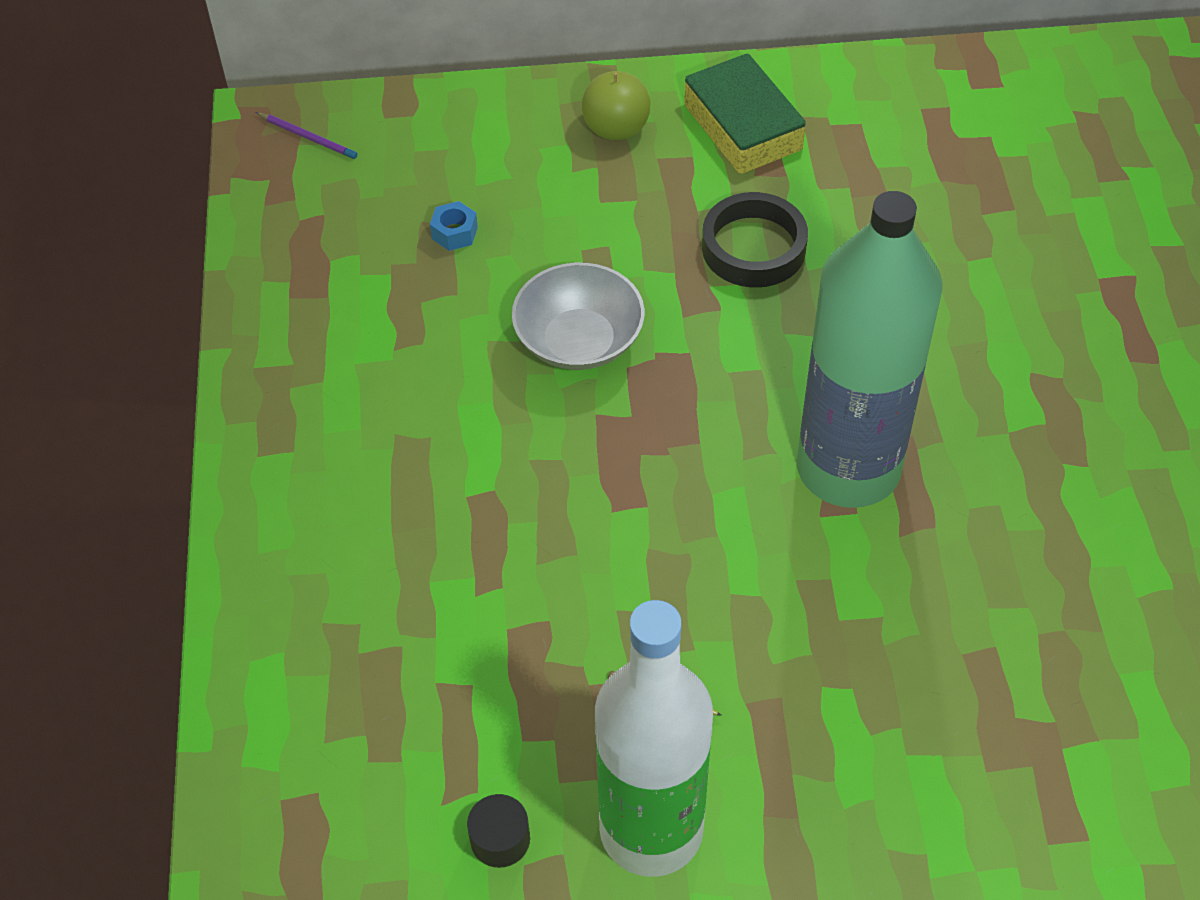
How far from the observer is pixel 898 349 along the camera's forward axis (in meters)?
1.253

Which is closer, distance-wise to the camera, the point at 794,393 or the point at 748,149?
the point at 794,393

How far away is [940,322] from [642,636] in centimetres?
63.2

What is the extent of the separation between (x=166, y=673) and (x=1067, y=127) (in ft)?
4.067

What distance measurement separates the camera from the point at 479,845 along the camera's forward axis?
1.223 m

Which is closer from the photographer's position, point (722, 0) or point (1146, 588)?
point (1146, 588)

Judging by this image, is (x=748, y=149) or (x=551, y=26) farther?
(x=551, y=26)

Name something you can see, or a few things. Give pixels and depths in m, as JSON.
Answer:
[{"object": "cap", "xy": [498, 830], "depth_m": 1.229}, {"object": "nut", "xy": [454, 217], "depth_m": 1.603}]

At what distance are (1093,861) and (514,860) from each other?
1.367 ft

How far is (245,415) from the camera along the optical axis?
1485 millimetres

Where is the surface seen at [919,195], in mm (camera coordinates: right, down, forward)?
(301, -240, 1622)

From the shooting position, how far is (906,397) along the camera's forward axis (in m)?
1.312

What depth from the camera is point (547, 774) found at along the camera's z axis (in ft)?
4.220

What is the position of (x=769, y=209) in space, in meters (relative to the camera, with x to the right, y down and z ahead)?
(0.157, -0.223, 1.595)

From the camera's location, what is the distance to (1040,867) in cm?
123.8

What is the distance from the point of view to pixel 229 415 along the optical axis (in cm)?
148.5

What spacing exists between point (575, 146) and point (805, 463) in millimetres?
440

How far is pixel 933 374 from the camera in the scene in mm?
1498
